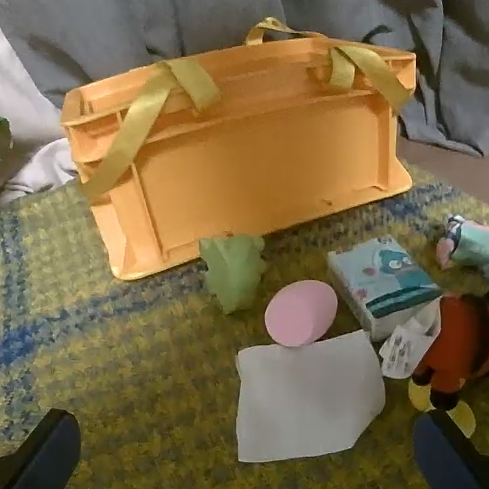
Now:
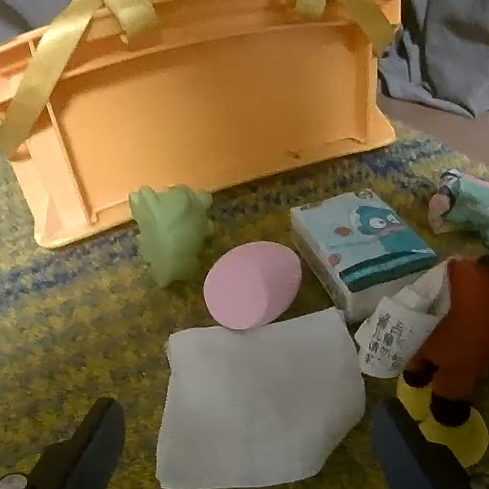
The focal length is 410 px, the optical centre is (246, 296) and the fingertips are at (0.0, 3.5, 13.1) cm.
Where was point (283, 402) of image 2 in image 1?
[325, 398]
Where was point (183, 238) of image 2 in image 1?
[246, 277]
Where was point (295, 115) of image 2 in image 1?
[329, 170]
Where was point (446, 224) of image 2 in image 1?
[451, 261]
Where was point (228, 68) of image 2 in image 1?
[276, 134]
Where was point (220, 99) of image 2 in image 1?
[269, 159]
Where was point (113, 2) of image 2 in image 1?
[185, 81]
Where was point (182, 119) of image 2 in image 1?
[238, 175]
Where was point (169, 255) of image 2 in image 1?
[235, 290]
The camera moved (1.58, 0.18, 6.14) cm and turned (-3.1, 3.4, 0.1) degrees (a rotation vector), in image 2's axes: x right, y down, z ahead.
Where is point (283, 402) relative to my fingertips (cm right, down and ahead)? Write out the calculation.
Same point in image 1: (325, 398)
Lens distortion: small
Without the rotation = (325, 398) rotated by (3.1, -3.4, -0.1) degrees = (299, 374)
Shift in y = 374 - 402 = -28 px
Pixels from centre = 374 - 296 = 78 px
Depth = (focal length × move down - pixels from centre × move ahead) / shift = (410 × 0.18 - 78 × 6.14) / (-28) = (73.8 - 478.92) / (-28) = -405.12 / (-28) = 14.5 cm
Right of the camera ≈ 1.3 cm
Down from the camera ≈ 3.9 cm
From the fingertips = (right, down, depth) - fingertips = (1.3, 3.9, 14.5) - (0.0, 3.5, 13.1) = (1.3, 0.4, 1.4) cm
Would closing now pinch that exact spot? maybe
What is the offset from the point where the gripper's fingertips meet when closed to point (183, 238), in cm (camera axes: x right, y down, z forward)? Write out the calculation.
Same point in image 1: (246, 277)
Lens distortion: small
Without the rotation = (246, 277) rotated by (3.1, -3.4, -0.1) degrees = (222, 255)
Shift in x = 222 - 183 = 39 px
Pixels from centre = 222 - 246 = -24 px
Depth = (focal length × move right - pixels from centre × move ahead) / shift = (410 × 1.58 - (-24) × 6.14) / 39 = (647.8 - (-147.36)) / 39 = 795.16 / 39 = 20.4 cm
Right of the camera = (x - centre x) × depth / focal length = (183 - 246) × 20.4 / 410 = -3.1 cm
Down from the camera = (y - centre y) × depth / focal length = (238 - 296) × 20.4 / 410 = -2.9 cm
From the fingertips = (right, down, depth) - fingertips = (-3.1, -2.9, 20.4) - (0.0, 3.5, 13.1) = (-3.1, -6.4, 7.3) cm
Would closing now pinch that exact spot? no
